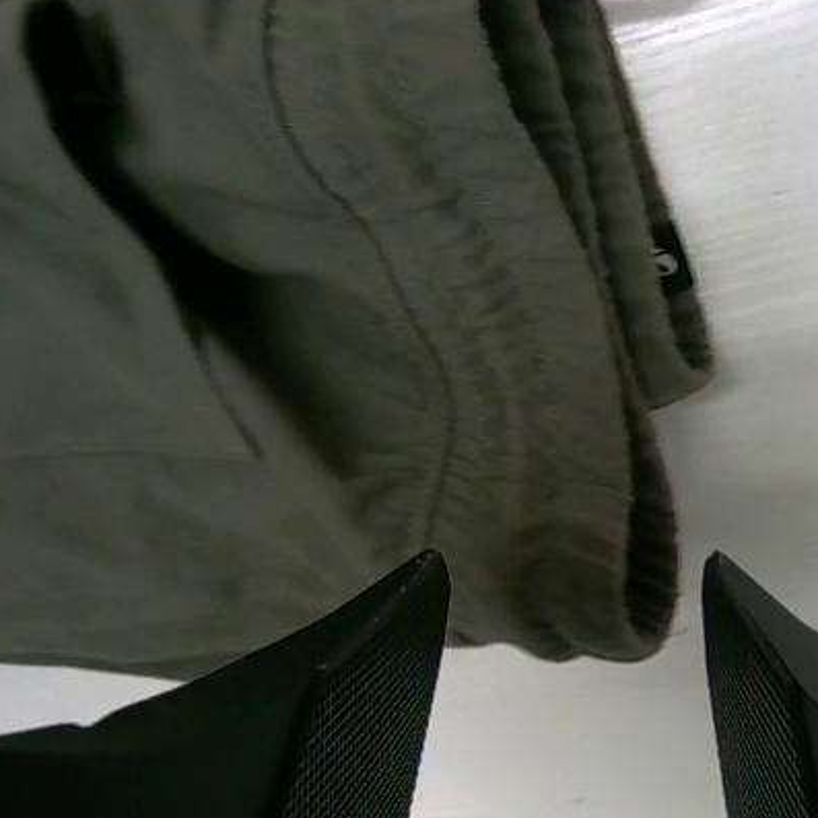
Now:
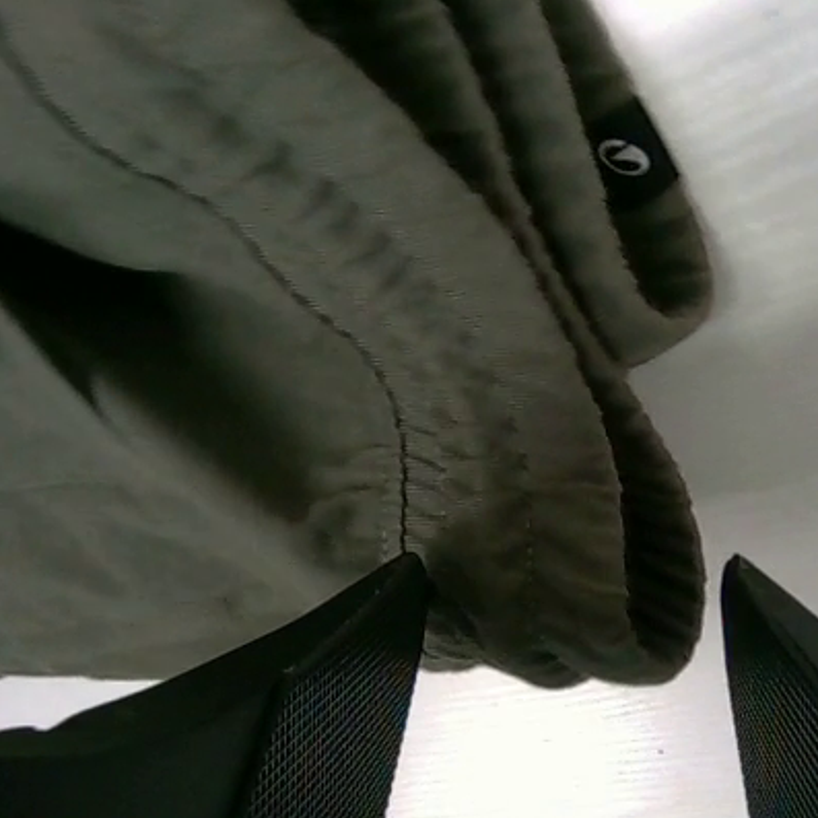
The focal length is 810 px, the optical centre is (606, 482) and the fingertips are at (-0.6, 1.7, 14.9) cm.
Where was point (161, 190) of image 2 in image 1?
[343, 213]
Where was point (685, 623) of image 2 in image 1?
[659, 623]
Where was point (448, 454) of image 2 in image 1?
[489, 455]
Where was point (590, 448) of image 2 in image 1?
[612, 461]
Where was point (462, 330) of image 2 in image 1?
[536, 355]
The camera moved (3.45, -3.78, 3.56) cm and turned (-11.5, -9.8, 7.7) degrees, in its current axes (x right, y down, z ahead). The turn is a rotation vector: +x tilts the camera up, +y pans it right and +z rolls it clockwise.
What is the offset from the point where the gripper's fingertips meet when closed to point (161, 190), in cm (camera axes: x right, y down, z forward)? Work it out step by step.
Match in image 1: (343, 213)
Lens distortion: small
Without the rotation = (343, 213) rotated by (11.5, 9.8, -7.7) degrees = (428, 66)
Disparity in x = 428 - 161 = 267 px
Pixels from centre = 428 - 606 = -178 px
Depth = (focal length * move right - pixels from centre * move ahead) / disparity = (810 * 3.45 - (-178) * 3.56) / 267 = (2794.5 - (-633.68)) / 267 = 3428.18 / 267 = 12.8 cm
Right of the camera = (x - centre x) * depth / focal length = (161 - 606) * 12.8 / 810 = -7.0 cm
Down from the camera = (y - centre y) * depth / focal length = (190 - 482) * 12.8 / 810 = -4.6 cm
Offset = (right, down, depth) - fingertips = (-7.0, -4.6, 12.8) - (-0.6, 1.7, 14.9) = (-6.4, -6.3, -2.1) cm
Between the fingers? no
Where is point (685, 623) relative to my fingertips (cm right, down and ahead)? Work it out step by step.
Match in image 1: (659, 623)
Lens distortion: small
Without the rotation = (659, 623) rotated by (11.5, 9.8, -7.7) degrees = (807, 443)
Disparity in y = 443 - 623 = -180 px
Pixels from centre = 443 - 482 = -39 px
Depth = (focal length * move down - pixels from centre * move ahead) / disparity = (810 * (-3.78) - (-39) * 3.56) / (-180) = (-3061.8 - (-138.84)) / (-180) = -2922.96 / (-180) = 16.2 cm
Right of the camera = (x - centre x) * depth / focal length = (685 - 606) * 16.2 / 810 = 1.6 cm
Down from the camera = (y - centre y) * depth / focal length = (623 - 482) * 16.2 / 810 = 2.8 cm
Offset = (right, down, depth) - fingertips = (1.6, 2.8, 16.2) - (-0.6, 1.7, 14.9) = (2.2, 1.1, 1.3) cm
Between the fingers? maybe
